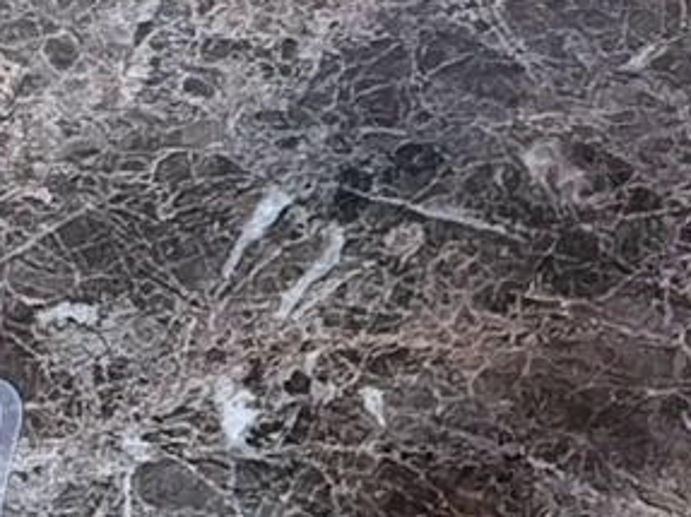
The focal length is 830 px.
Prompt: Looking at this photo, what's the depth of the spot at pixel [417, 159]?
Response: 18.5 centimetres.

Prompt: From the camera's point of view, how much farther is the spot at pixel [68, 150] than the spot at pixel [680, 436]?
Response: 2.6 centimetres.

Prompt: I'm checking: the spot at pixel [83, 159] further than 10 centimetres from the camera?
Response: Yes.

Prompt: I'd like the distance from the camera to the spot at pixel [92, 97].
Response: 19.6 centimetres.

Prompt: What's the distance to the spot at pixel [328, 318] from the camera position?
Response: 18.1 centimetres.

